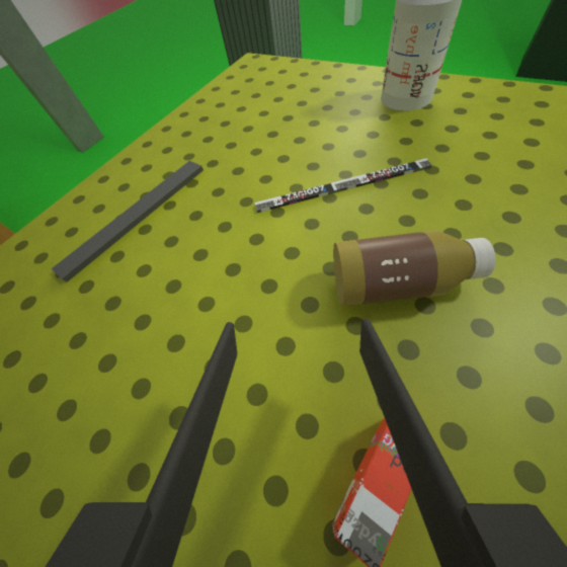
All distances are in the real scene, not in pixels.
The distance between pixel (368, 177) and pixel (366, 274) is 0.158 m.
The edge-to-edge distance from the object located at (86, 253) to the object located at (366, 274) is 0.213 m.
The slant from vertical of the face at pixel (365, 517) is 90°.
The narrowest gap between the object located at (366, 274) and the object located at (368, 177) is 0.092 m.
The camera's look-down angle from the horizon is 58°.
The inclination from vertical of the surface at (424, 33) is 0°.
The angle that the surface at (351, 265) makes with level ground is 22°.
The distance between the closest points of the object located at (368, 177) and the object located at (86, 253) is 0.099 m.
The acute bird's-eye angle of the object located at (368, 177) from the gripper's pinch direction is 13°.
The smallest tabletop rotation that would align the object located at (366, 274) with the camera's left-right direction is 3°.
